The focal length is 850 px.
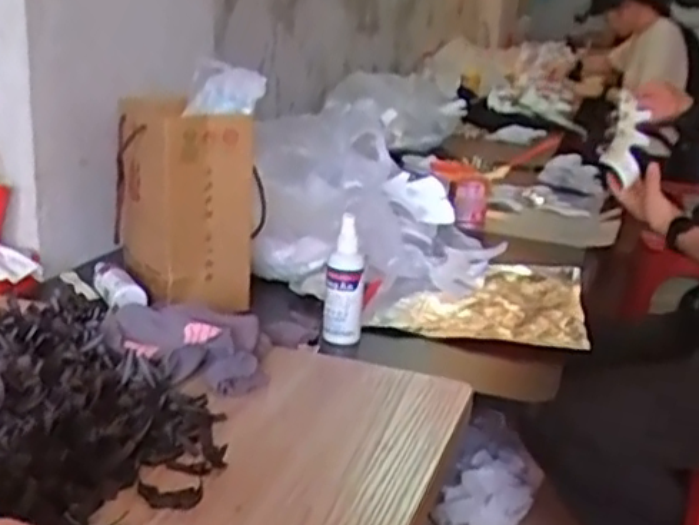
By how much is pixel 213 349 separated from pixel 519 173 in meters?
1.121

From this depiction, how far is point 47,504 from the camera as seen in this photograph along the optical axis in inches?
18.94

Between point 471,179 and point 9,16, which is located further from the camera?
point 471,179

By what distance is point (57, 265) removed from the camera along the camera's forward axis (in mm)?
1029

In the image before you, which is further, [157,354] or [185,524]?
[157,354]

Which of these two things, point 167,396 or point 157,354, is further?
point 157,354

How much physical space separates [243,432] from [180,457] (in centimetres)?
5.6

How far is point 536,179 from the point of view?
5.584 feet

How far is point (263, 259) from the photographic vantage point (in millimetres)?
1021

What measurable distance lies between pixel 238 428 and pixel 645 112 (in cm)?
109.2

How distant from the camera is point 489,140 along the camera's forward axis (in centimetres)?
243.3

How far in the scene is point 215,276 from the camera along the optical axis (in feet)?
3.007

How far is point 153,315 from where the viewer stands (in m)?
0.767

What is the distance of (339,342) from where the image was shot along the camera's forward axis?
87.4cm

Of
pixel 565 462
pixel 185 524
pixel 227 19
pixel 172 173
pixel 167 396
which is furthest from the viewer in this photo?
pixel 227 19

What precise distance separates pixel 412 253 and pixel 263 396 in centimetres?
41.1

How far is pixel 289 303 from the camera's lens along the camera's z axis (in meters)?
0.994

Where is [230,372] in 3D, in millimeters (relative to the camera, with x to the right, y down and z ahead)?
(-99, 92, 707)

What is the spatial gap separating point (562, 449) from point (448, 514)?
1.806 ft

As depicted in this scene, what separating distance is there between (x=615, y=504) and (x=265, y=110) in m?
1.139

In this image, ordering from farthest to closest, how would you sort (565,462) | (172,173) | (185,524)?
(565,462), (172,173), (185,524)

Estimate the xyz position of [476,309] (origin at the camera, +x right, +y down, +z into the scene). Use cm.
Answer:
(14.6, 5.4, 98.2)

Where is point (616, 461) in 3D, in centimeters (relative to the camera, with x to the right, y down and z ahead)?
(40.1, 29.9, 129.0)
